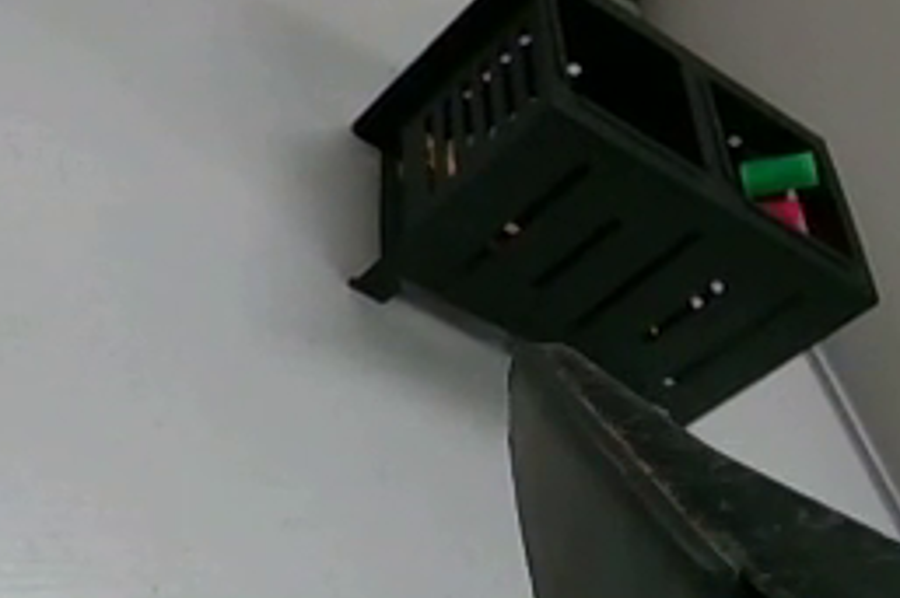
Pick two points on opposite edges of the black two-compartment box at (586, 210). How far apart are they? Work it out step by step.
True size: about 21.4 cm
Opposite edges: (396, 78), (792, 354)
Apparent size = sqrt((792 - 396)^2 + (354 - 78)^2) = 483 px
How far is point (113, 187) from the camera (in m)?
0.540
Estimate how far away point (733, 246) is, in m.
0.558
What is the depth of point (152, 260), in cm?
52.8
